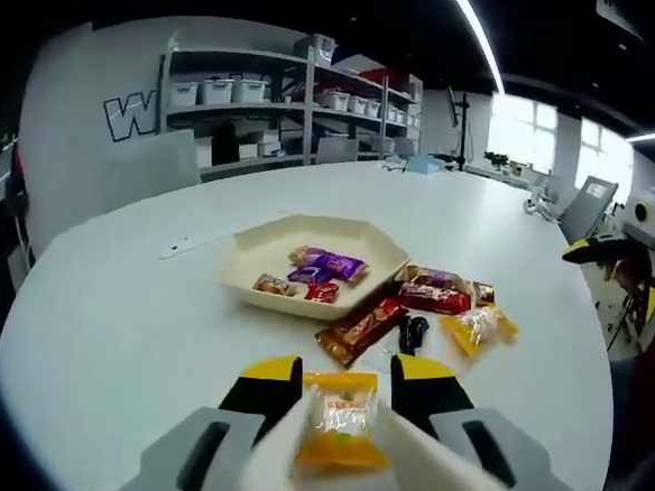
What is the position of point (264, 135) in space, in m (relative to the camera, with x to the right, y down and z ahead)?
(-0.668, -1.140, 2.205)

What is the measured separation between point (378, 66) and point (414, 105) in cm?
104.5

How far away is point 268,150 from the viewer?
2318 mm

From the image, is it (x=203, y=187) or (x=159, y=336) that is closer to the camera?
(x=159, y=336)

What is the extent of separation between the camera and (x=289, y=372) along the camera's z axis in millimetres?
87

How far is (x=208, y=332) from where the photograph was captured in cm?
18.6

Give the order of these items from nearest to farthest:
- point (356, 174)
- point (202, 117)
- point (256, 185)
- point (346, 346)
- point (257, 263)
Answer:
1. point (346, 346)
2. point (257, 263)
3. point (256, 185)
4. point (356, 174)
5. point (202, 117)

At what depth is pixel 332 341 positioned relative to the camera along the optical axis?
169mm

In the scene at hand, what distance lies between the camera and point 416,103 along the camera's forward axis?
3665 mm

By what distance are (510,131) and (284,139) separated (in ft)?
15.209

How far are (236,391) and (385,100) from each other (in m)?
3.653

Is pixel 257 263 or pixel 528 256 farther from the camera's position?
pixel 528 256

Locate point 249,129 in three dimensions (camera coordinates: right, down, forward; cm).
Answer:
(-90.0, -131.4, 236.1)

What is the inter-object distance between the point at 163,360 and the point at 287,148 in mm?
2970

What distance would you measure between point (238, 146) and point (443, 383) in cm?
247.8

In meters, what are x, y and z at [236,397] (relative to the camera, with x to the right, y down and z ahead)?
(-0.034, 0.054, 0.068)

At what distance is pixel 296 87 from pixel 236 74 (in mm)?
752

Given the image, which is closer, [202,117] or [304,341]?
[304,341]

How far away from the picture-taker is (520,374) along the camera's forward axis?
128 mm

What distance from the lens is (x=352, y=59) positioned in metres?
2.957

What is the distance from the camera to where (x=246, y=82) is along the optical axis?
1.631 m

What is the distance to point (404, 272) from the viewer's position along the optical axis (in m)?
0.252

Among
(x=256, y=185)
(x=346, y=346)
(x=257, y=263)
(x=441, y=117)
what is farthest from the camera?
(x=441, y=117)
